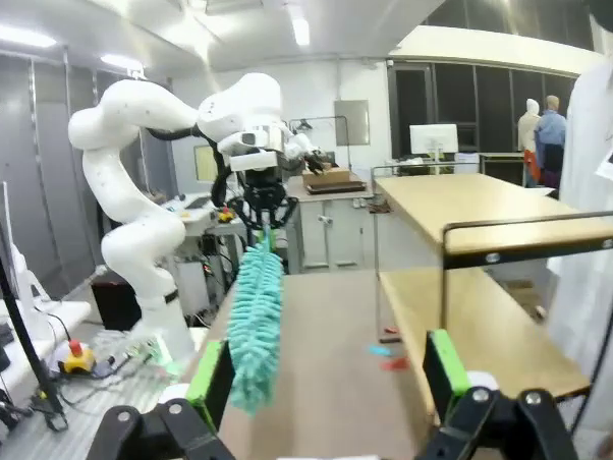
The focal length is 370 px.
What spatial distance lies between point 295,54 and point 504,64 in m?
3.722

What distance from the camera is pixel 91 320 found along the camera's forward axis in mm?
2823

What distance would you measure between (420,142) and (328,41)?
6.347 feet

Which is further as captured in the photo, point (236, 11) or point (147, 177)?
point (147, 177)

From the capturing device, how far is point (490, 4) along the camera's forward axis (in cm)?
481.4

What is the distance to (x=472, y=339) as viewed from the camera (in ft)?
1.425

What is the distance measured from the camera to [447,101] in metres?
5.713

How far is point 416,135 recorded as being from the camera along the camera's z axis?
4963 millimetres

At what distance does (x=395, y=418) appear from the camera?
51.4cm

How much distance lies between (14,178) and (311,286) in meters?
3.247

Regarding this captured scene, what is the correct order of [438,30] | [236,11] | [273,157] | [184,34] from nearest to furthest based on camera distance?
[273,157] < [236,11] < [184,34] < [438,30]

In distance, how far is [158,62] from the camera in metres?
4.545

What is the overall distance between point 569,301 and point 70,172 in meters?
4.348

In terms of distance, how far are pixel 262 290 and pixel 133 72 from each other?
5385 millimetres

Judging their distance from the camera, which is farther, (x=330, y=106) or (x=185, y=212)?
(x=330, y=106)

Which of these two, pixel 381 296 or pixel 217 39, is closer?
pixel 381 296

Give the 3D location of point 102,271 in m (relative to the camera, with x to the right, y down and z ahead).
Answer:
(-2.344, 0.464, 3.743)

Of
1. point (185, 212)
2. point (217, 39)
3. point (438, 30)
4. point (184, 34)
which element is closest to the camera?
point (185, 212)

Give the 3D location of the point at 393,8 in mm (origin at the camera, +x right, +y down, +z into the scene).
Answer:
(907, -2343, 3308)

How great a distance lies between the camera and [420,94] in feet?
18.722

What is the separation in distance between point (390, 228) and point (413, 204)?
4.281 metres

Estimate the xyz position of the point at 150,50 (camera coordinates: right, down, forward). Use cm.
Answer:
(-197.6, -227.0, 395.5)

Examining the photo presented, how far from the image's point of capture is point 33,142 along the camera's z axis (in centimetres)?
284.3
